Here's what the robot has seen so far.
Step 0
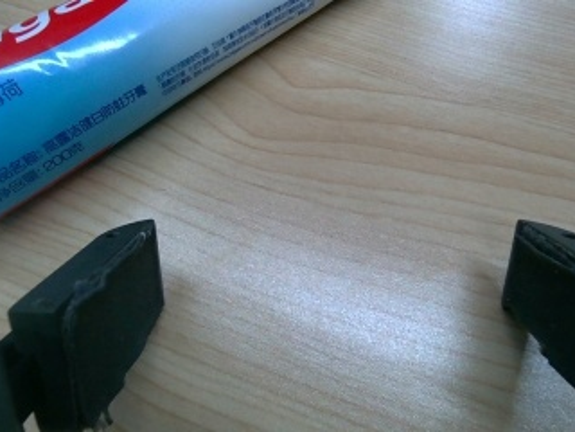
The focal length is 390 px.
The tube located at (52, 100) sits 9.7 centimetres from the camera.
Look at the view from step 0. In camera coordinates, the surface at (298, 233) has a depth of 11.1 centimetres.
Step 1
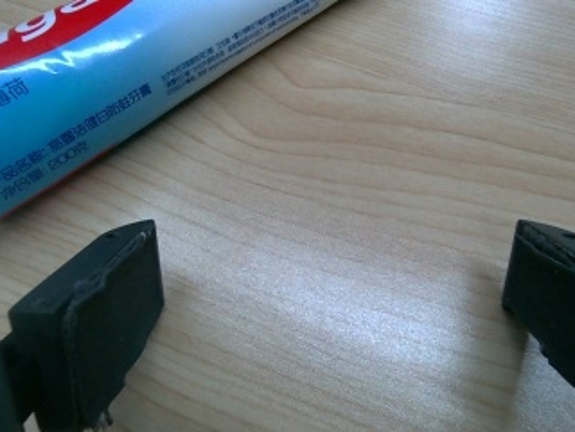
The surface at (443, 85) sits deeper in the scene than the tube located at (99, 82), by 3.2 centimetres.
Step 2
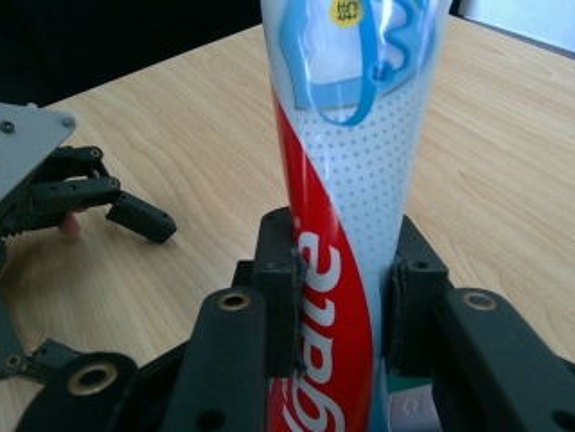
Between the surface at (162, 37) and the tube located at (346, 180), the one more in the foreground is the tube located at (346, 180).
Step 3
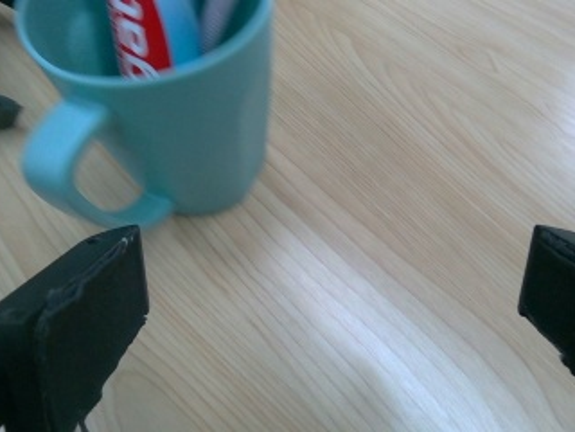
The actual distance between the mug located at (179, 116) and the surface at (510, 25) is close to 26.4 centimetres.
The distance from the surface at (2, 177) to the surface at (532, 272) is 25.9 centimetres.
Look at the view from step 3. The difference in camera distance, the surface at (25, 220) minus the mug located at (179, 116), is 7.4 centimetres.
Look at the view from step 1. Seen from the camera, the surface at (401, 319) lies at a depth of 10.0 centimetres.
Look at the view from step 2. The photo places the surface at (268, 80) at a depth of 39.0 centimetres.
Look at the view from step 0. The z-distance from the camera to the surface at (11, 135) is 9.4 centimetres.
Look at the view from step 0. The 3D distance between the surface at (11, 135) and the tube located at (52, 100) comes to 1.3 centimetres.
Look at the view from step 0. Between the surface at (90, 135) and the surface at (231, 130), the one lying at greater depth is the surface at (231, 130).
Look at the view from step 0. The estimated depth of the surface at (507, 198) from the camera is 11.4 centimetres.
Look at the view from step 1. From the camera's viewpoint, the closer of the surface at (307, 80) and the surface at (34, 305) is the surface at (34, 305).
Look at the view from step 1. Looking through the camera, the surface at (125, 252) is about 7.4 centimetres away.
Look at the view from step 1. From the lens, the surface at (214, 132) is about 12.8 centimetres away.
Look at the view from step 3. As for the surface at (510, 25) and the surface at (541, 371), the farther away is the surface at (510, 25).
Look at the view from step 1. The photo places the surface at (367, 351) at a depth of 9.7 centimetres.
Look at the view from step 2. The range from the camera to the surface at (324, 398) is 8.5 centimetres.
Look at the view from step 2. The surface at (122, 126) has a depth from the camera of 36.0 centimetres.
